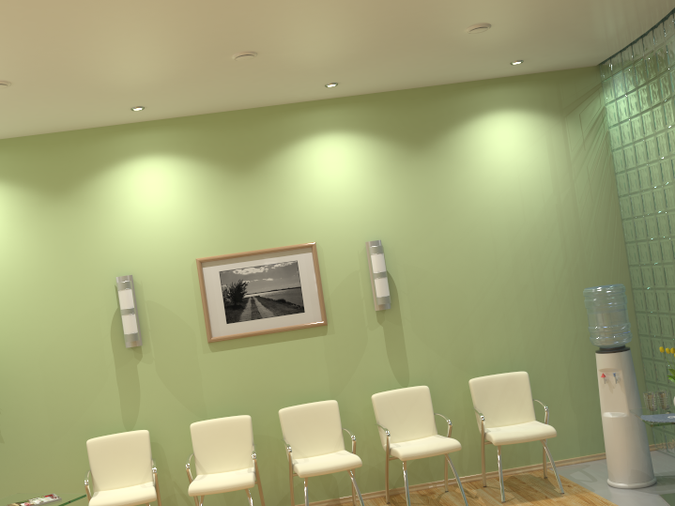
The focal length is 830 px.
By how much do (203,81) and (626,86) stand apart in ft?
11.3

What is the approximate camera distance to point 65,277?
6.63 m

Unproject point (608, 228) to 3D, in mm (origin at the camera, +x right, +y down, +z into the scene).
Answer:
(2330, -207, 7294)

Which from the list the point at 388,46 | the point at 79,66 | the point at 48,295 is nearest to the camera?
the point at 79,66

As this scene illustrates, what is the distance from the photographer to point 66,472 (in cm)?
655

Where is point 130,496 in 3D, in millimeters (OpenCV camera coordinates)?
(-1513, 1773, 5955)

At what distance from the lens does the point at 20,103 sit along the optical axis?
18.5 ft

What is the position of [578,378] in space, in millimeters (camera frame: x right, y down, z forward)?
(2059, 1077, 7193)

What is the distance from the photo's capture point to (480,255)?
23.4ft

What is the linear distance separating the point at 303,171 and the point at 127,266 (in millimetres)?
1648

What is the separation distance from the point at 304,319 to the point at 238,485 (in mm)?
1527

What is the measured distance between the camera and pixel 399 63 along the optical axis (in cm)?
618

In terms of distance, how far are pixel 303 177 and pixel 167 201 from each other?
1.14 m

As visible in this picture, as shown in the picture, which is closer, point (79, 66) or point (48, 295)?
point (79, 66)

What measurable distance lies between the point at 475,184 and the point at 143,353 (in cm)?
312

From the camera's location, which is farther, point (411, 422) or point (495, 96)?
point (495, 96)

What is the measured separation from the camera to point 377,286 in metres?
6.85

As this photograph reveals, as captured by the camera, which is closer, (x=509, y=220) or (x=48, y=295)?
(x=48, y=295)

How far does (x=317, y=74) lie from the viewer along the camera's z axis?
614 centimetres

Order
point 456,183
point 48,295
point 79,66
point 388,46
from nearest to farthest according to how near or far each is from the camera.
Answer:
point 79,66, point 388,46, point 48,295, point 456,183

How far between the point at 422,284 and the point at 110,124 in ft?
9.49

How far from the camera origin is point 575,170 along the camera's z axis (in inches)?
287

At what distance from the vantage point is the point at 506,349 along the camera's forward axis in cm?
712
